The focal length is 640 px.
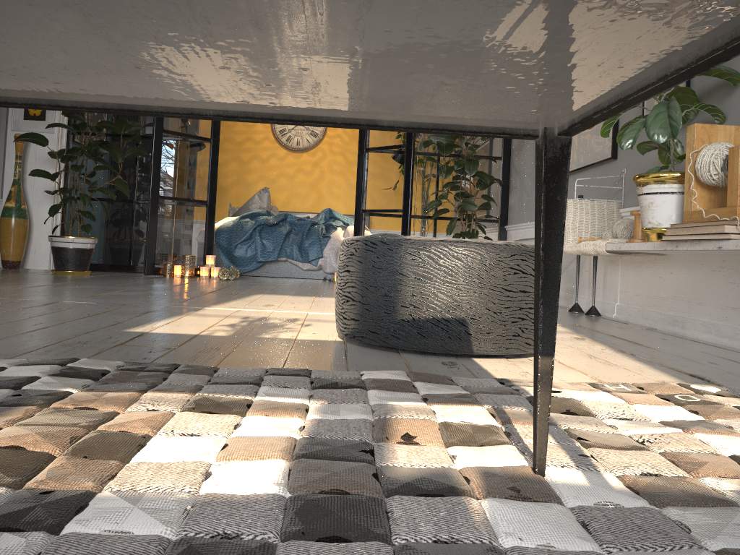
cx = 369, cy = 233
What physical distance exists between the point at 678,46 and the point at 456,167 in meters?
4.80

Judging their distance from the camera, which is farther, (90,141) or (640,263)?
(90,141)

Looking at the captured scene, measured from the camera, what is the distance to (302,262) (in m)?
6.16

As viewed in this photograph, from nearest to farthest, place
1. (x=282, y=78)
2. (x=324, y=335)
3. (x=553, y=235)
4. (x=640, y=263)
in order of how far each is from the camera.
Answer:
(x=282, y=78) → (x=553, y=235) → (x=324, y=335) → (x=640, y=263)

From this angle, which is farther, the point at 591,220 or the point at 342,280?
the point at 591,220

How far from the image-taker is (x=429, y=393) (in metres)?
1.26

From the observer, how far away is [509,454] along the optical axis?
34.5 inches

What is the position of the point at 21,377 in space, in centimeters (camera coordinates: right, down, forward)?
(-65, 27, 119)

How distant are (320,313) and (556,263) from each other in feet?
7.22

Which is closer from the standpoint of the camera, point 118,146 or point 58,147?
point 118,146

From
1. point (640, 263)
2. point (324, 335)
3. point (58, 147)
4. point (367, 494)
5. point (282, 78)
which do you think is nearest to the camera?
point (282, 78)

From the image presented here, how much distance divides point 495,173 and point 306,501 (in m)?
5.40

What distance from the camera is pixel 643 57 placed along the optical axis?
20.1 inches

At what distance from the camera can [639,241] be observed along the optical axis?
8.95 feet

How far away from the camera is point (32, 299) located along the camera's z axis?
287 centimetres

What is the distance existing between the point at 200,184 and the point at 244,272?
1050mm

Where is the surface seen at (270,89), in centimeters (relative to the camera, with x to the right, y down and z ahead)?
(-11, -15, 68)

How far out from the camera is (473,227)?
230 inches

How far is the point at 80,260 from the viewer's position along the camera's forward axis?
4.95 m

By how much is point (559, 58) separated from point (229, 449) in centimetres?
63

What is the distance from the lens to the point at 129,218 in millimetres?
5692

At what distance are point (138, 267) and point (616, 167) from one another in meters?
4.08

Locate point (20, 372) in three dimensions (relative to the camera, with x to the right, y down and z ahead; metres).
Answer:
(-0.67, 0.27, 1.23)
